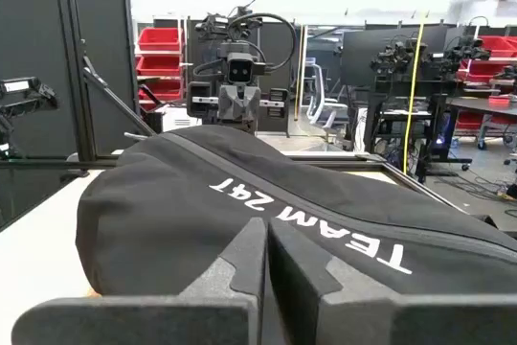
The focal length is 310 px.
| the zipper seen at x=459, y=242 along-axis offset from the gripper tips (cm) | 13 |
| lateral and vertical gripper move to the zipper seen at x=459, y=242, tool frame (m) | right: 0.18, down: 0.09 |
